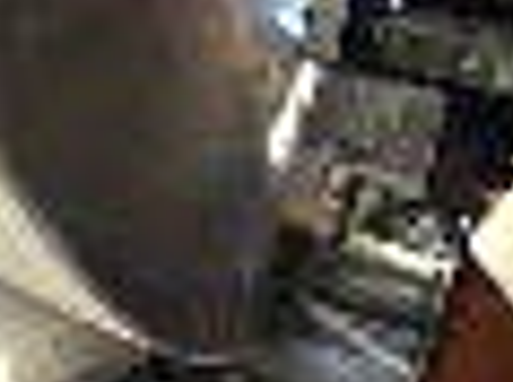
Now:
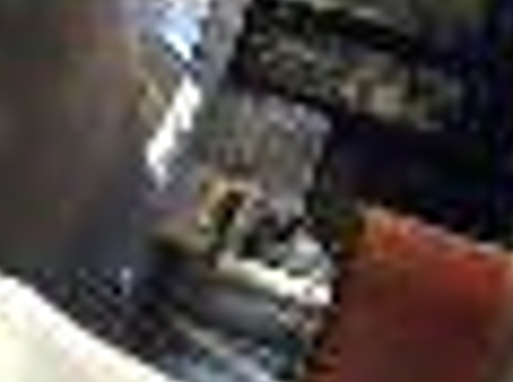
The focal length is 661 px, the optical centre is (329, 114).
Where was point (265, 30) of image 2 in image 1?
[373, 10]
